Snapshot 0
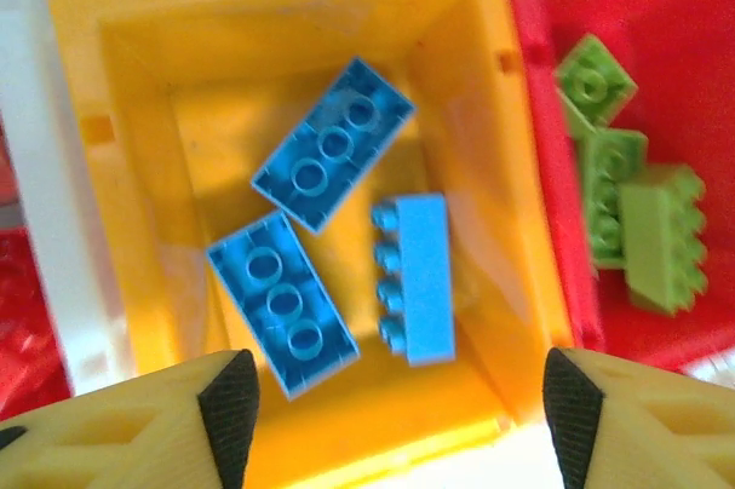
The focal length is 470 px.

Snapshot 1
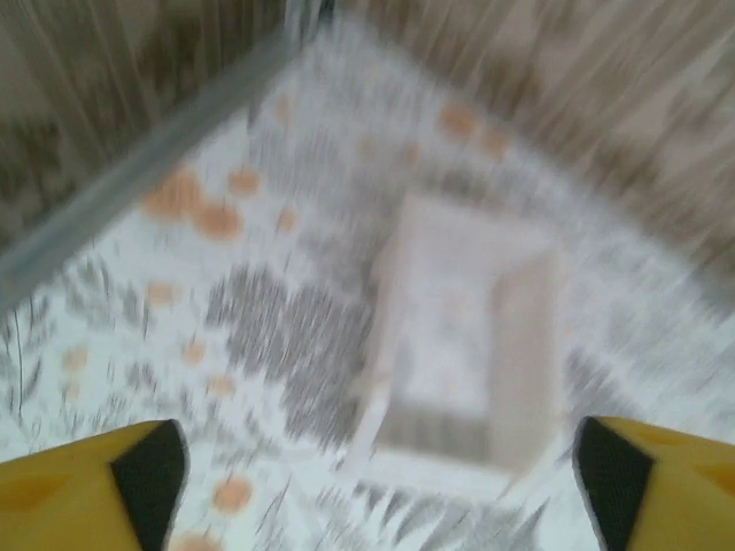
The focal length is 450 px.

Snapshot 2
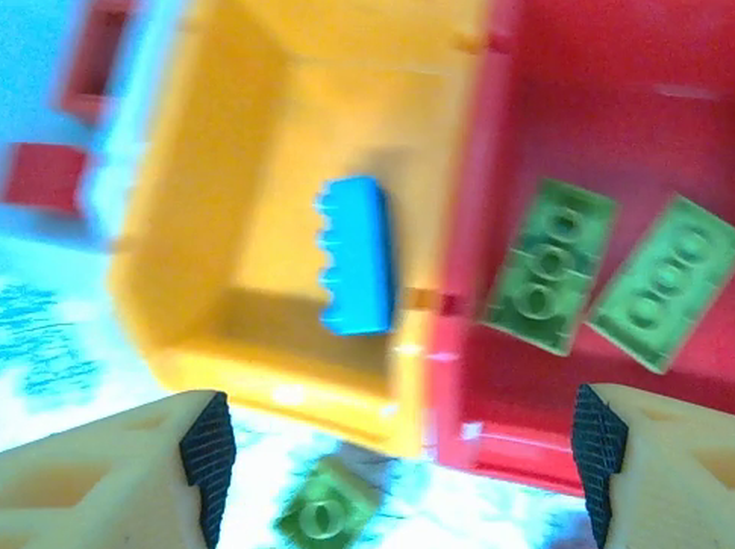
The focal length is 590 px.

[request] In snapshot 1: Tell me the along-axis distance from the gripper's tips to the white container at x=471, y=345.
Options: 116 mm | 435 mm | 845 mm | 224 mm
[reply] 224 mm
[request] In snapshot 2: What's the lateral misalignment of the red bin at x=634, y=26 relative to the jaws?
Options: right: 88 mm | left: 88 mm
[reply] right: 88 mm
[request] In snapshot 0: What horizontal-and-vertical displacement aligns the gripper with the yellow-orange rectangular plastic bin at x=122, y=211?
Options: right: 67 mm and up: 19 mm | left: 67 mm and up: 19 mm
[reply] left: 67 mm and up: 19 mm
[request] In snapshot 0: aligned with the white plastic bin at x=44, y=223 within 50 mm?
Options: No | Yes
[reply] No
